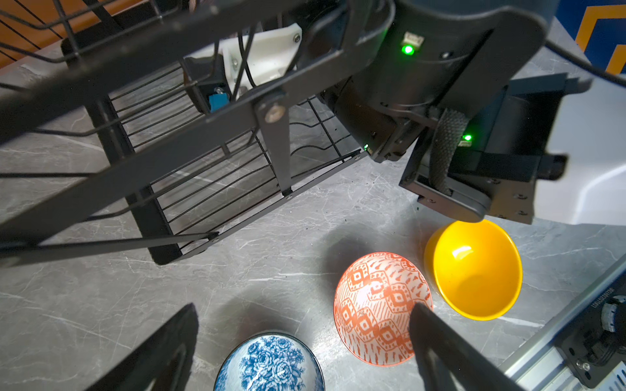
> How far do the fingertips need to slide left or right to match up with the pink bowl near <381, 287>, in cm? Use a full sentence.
The lateral move that lines the hand up with the pink bowl near <381, 287> is 10.5 centimetres right.
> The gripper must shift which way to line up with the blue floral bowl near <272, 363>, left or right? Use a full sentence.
Horizontally, the blue floral bowl near <272, 363> is offset from the gripper to the left.
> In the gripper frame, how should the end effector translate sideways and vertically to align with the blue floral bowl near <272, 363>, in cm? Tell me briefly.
Go 4.0 centimetres left and 22.0 centimetres down.
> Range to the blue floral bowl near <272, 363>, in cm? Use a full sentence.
The blue floral bowl near <272, 363> is at a depth of 27.8 centimetres.
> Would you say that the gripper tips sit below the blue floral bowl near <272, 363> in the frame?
No.
